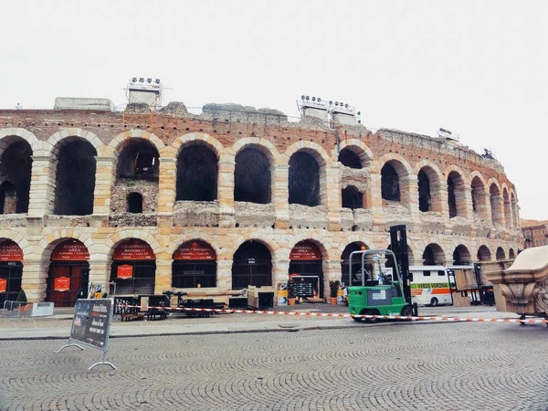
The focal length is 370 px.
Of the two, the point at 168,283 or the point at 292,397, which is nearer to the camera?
the point at 292,397

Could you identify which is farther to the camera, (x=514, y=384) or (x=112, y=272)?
(x=112, y=272)

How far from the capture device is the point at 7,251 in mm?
21484

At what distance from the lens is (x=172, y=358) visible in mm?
8289

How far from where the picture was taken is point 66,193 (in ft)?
80.9

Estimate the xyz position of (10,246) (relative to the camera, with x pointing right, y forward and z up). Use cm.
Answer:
(-1546, 2159, -238)

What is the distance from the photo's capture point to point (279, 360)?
314 inches

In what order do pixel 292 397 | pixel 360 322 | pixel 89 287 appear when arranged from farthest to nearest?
pixel 89 287 > pixel 360 322 > pixel 292 397

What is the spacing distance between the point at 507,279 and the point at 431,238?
15.3 meters

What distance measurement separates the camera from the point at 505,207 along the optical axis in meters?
36.5

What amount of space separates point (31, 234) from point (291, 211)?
15251 mm

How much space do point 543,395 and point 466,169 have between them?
29.0 m

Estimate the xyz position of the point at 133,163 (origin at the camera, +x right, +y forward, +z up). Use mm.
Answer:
(-9899, 25984, 2999)

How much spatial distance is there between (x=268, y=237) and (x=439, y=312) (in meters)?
10.3

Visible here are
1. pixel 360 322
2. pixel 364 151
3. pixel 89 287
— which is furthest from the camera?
pixel 364 151

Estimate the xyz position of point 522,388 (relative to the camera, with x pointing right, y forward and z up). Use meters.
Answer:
(3.93, 5.80, -2.89)

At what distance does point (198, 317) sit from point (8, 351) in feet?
27.6

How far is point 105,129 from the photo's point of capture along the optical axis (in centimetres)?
2239

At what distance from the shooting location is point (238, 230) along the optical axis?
22438 mm

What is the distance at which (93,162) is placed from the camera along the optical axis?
26000mm

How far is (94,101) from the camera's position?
25.6m

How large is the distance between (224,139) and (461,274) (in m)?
18.5

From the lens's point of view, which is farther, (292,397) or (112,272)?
(112,272)
